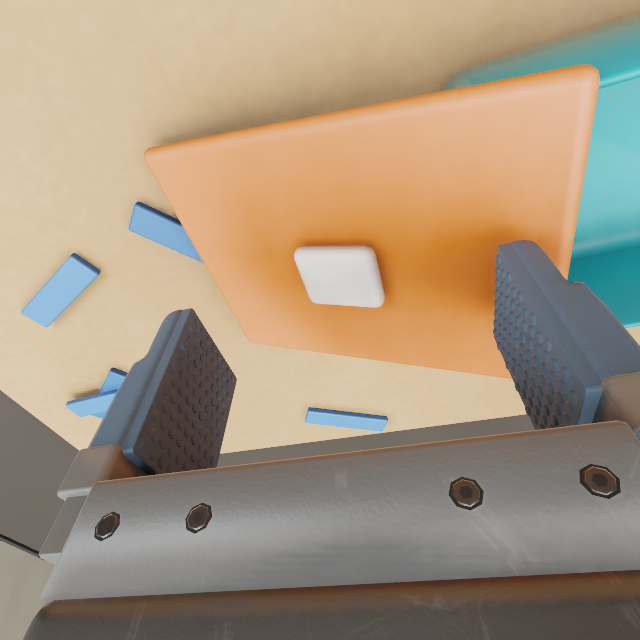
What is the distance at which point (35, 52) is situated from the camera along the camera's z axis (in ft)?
0.48

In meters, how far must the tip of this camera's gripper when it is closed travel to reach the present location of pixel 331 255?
0.03

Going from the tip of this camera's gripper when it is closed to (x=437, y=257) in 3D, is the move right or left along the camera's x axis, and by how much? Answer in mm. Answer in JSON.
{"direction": "right", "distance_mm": 32}

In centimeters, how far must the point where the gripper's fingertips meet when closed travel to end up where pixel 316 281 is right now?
3.1

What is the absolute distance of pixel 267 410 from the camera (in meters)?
0.29

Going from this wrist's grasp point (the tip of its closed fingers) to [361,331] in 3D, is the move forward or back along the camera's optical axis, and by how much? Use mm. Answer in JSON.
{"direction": "forward", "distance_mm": 48}

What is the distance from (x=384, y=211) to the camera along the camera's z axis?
0.13 m

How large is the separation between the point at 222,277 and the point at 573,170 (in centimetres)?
14.8

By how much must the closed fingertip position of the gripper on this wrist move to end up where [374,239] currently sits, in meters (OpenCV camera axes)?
(0.011, -0.030, 0.009)

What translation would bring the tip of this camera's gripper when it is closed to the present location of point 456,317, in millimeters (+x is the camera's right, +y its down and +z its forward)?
(44, -2, 19)

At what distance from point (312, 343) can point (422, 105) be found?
0.409 ft

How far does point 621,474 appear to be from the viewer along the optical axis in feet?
0.17

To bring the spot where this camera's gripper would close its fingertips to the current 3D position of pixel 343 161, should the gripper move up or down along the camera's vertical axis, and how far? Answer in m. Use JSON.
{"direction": "up", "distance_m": 0.051}

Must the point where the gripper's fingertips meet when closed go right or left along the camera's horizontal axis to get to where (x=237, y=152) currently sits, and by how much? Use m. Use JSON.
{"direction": "left", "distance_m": 0.038}

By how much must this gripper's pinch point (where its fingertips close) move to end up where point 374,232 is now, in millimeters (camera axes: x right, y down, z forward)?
(10, -32, 7)

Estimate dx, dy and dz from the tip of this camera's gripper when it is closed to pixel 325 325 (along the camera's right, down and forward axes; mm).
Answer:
(-6, 2, 56)

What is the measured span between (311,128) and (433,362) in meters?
0.11

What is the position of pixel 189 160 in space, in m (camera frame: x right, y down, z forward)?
(-0.050, -0.061, 0.149)

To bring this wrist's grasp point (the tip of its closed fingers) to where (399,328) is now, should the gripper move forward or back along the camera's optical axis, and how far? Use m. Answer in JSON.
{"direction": "forward", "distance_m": 0.037}

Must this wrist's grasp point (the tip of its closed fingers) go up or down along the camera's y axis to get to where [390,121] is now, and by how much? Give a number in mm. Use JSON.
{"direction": "up", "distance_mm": 57}
